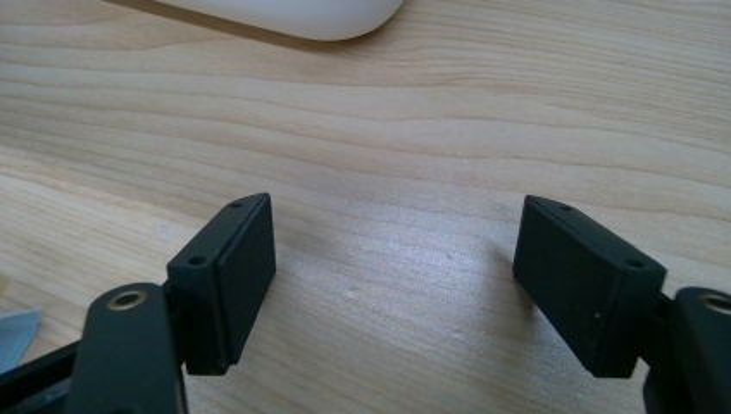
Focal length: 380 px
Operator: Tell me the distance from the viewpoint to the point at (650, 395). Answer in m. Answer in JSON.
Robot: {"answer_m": 0.063}
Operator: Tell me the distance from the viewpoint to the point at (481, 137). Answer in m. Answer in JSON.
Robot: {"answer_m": 0.126}
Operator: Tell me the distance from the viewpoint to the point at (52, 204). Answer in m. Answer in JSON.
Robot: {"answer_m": 0.113}
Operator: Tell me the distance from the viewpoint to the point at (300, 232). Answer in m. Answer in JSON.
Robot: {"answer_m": 0.109}
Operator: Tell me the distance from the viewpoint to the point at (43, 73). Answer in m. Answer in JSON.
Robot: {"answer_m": 0.140}
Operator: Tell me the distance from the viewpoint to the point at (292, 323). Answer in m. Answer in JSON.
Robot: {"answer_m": 0.096}
